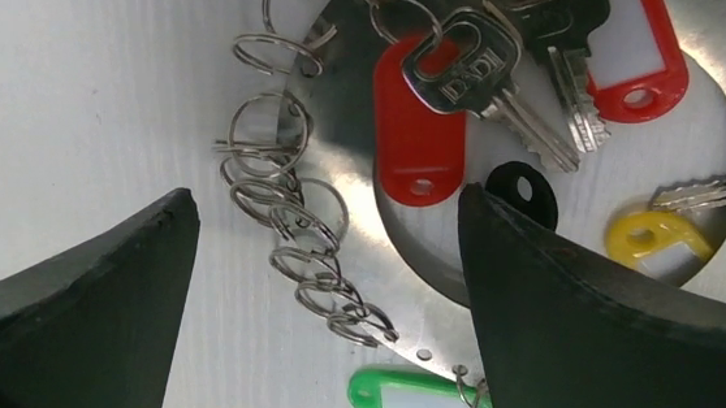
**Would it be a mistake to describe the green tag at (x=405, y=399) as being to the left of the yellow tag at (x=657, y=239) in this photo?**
no

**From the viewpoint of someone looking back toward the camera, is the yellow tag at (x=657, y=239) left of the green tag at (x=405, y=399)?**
yes

